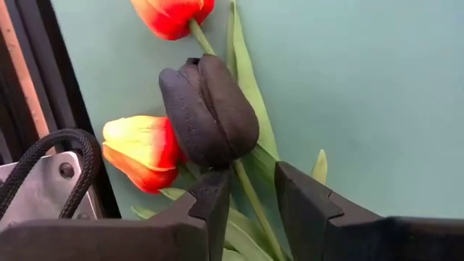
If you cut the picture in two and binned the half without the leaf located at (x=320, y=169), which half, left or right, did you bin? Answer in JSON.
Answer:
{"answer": "left"}
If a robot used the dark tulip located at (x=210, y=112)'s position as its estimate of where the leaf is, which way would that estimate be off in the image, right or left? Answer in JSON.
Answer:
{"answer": "left"}
